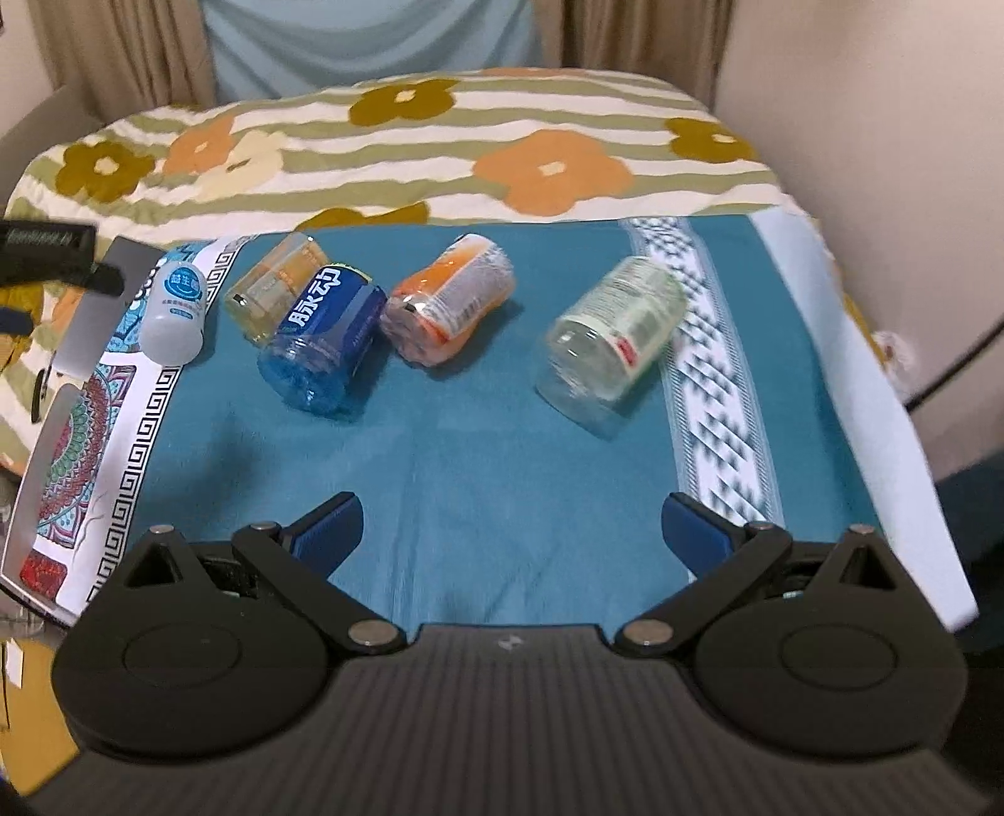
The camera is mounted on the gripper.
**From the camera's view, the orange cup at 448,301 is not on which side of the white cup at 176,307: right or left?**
left

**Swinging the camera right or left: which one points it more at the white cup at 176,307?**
left

